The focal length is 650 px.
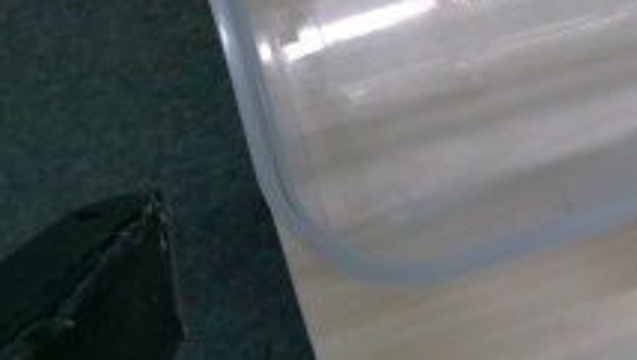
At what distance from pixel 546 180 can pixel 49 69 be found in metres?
0.833

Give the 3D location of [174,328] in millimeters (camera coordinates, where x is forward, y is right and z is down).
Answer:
(95, -19, 21)

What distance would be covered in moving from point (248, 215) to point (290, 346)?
176 millimetres

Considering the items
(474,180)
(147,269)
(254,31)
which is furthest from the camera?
(254,31)

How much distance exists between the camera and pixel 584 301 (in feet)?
0.758

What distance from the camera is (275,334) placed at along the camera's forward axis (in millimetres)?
836

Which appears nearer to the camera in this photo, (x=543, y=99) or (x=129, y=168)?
(x=543, y=99)

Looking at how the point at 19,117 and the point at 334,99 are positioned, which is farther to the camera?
the point at 19,117

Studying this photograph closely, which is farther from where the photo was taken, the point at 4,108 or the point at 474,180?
the point at 4,108

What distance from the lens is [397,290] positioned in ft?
0.784

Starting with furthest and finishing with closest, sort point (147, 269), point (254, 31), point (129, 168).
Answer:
point (129, 168) > point (254, 31) > point (147, 269)

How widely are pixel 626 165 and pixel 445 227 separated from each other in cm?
7.7

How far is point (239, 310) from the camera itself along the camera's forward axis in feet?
2.774

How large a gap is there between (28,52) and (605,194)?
877 millimetres

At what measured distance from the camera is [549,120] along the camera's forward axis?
245 mm

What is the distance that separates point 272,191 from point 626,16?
16.1 cm

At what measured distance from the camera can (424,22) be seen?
258mm

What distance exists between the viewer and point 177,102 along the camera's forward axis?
0.909 meters

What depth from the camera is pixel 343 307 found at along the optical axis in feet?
0.788

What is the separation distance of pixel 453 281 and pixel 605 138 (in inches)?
3.27

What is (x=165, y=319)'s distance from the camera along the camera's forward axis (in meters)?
0.092

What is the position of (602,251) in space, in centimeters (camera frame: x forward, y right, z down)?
(23.4, 10.9, 2.8)

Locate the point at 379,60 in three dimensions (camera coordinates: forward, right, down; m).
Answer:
(0.256, 0.025, -0.047)
